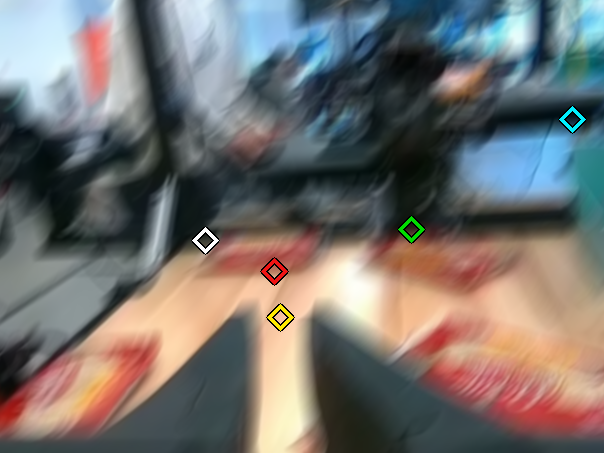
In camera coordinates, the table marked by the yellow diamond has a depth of 21.4 inches.
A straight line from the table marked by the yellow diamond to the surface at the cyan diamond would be 29.9 inches long.
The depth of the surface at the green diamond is 29.4 inches.
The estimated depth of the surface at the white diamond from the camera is 32.3 inches.
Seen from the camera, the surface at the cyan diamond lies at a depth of 39.6 inches.
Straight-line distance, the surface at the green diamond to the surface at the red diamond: 8.4 inches.
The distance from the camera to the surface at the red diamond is 26.6 inches.
